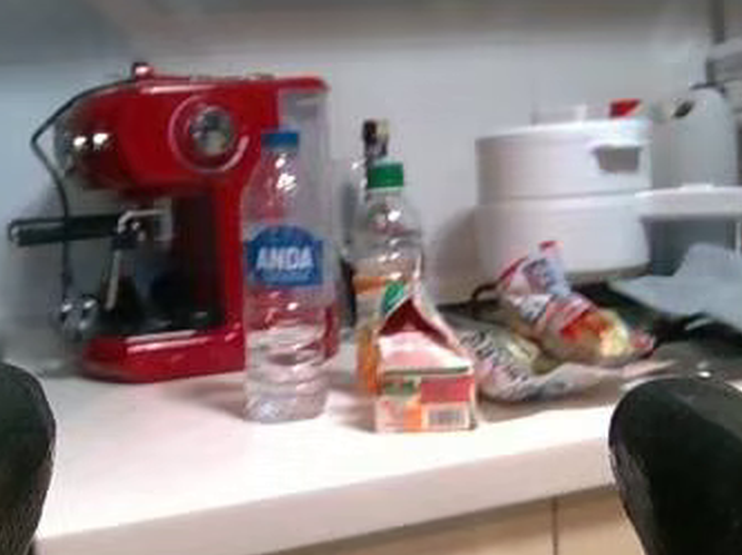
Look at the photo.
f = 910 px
Q1. I need the 3D location of the bottle in the camera's coordinate frame (x right, y down, z forward). What is it in cm?
A1. (1.4, -0.4, 65.2)

